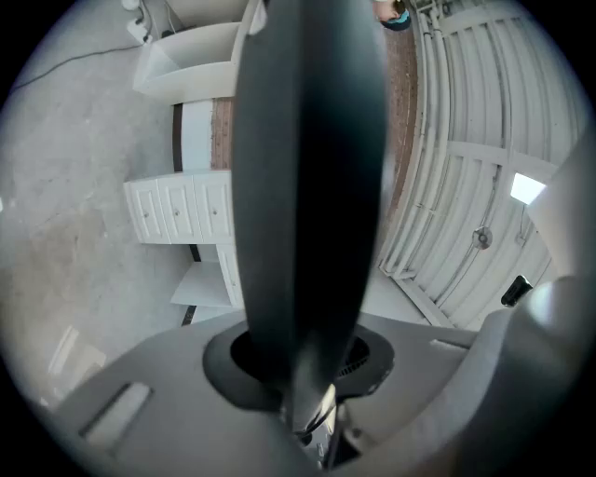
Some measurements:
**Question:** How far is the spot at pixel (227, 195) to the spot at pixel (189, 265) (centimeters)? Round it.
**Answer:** 114 centimeters

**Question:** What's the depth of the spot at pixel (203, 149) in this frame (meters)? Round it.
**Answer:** 0.96 meters

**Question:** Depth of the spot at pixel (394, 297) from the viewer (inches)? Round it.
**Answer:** 61 inches

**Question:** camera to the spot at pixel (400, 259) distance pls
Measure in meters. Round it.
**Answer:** 1.71 meters

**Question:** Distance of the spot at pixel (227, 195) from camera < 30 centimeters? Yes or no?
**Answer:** No

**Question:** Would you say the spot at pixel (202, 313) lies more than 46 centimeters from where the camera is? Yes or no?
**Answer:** Yes

